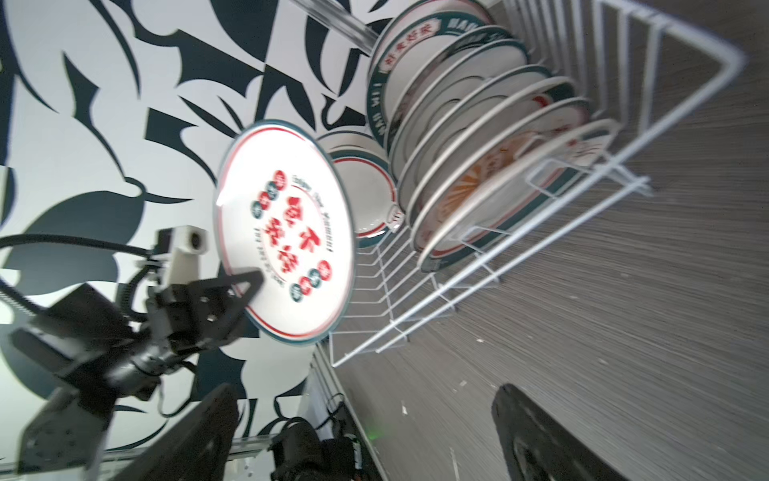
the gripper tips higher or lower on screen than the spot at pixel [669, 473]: higher
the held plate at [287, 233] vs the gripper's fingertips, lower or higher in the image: higher
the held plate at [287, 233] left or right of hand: left
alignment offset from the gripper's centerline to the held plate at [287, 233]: left: 3.3 in, down: 0.9 in
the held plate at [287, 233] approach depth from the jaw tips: 7.0 in
